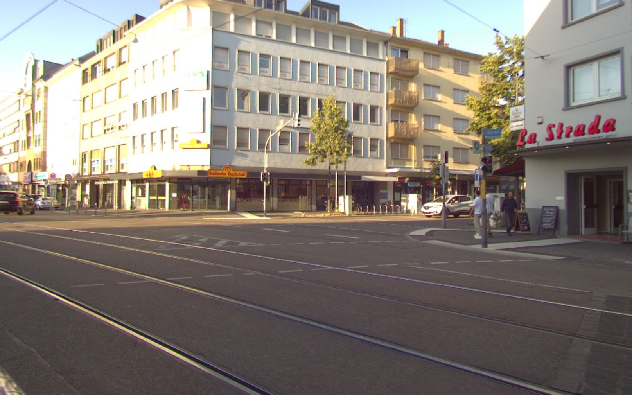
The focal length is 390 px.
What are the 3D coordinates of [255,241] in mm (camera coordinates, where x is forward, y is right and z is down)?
(12769, -1978, 1388)

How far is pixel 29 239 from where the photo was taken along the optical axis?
12741 millimetres

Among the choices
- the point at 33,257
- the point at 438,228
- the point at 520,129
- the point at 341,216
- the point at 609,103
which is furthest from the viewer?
the point at 341,216

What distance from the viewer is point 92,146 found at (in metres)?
42.6

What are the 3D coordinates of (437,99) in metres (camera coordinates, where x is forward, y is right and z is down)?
(40.17, 12.51, -9.86)

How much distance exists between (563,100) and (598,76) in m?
1.29

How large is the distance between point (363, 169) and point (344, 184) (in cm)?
480

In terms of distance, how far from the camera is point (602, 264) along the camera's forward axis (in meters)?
9.67

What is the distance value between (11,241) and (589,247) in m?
18.2

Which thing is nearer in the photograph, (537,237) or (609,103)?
(609,103)

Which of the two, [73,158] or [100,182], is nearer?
[100,182]

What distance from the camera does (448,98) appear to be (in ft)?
134

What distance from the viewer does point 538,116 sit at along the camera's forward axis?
15.8 meters

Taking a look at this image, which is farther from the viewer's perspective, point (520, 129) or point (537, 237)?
point (520, 129)

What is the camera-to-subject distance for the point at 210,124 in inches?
1183

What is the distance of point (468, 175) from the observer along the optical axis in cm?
3992

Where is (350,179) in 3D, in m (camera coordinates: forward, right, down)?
(33.56, 2.94, -1.51)

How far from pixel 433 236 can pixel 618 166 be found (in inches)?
254

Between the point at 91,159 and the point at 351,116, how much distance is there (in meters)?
29.6

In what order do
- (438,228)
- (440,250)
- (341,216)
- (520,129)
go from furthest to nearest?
(341,216)
(438,228)
(520,129)
(440,250)

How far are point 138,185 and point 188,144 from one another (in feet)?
29.2

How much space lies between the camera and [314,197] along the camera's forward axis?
111 ft

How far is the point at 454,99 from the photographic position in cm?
4113
